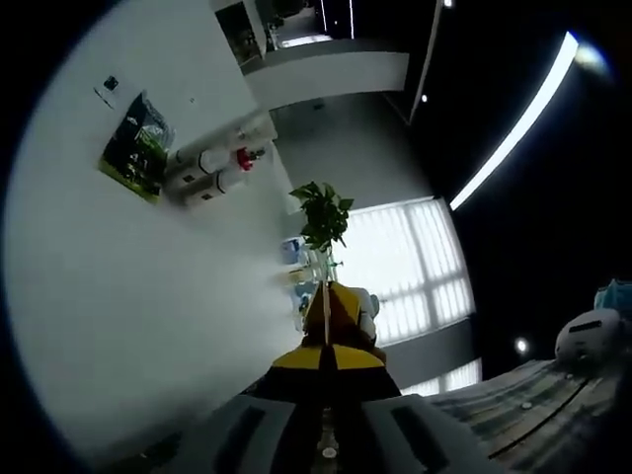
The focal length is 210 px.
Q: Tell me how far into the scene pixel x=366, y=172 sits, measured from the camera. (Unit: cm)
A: 266.1cm.
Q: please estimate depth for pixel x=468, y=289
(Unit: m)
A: 2.269m.
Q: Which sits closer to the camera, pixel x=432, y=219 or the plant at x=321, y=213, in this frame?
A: The plant at x=321, y=213.
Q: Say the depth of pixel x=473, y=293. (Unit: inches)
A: 88.6in.
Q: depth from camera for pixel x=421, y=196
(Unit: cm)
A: 255.7cm.
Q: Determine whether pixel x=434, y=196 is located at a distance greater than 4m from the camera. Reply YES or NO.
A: NO.
